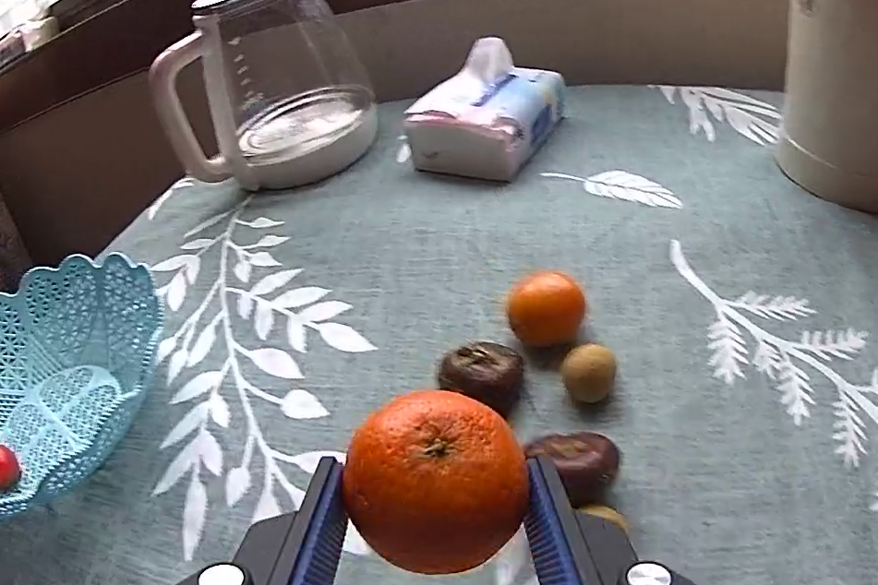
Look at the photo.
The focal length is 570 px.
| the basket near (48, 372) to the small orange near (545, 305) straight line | 13 in |
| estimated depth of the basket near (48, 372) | 13 in |
